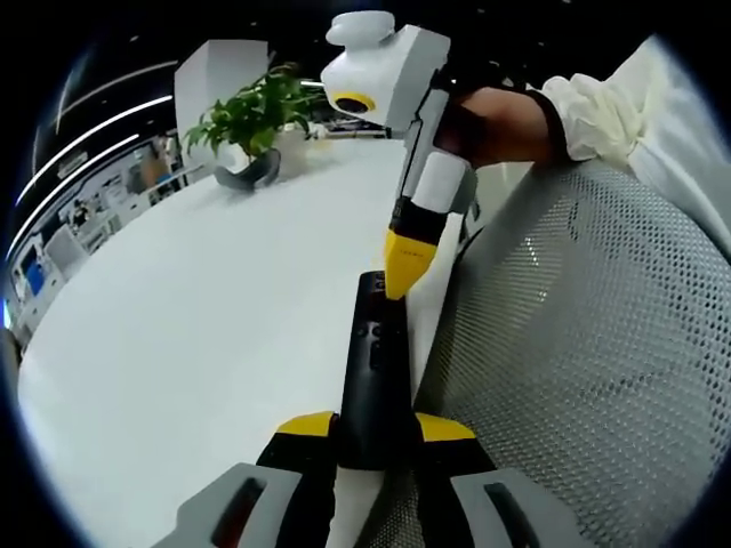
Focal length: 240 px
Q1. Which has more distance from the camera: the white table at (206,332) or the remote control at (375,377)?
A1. Farther: the white table

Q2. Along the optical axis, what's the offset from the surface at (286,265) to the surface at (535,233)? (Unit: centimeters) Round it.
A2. My estimate is -10 cm.

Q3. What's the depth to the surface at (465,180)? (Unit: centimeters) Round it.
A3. It's roughly 11 cm from the lens.

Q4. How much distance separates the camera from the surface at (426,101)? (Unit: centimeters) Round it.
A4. Somewhere near 10 cm.

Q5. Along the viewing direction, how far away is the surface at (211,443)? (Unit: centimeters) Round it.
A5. 10 cm.

